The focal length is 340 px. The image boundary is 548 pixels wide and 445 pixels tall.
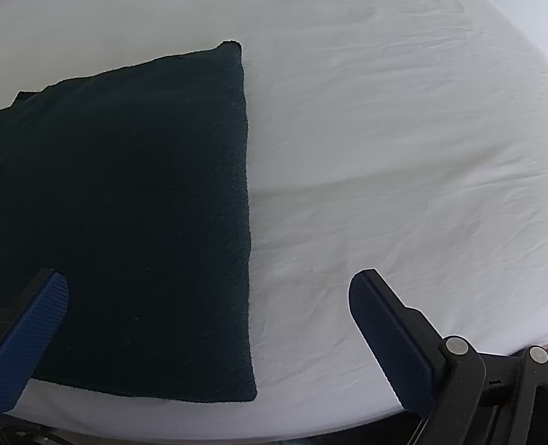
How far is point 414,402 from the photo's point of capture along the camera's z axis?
0.268 feet

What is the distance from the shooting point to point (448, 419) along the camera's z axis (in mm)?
60

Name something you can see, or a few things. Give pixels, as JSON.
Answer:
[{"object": "white bed sheet", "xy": [411, 106]}, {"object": "dark green fleece garment", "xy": [117, 207]}]

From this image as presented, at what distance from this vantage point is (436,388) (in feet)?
0.246

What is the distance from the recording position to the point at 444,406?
64 mm
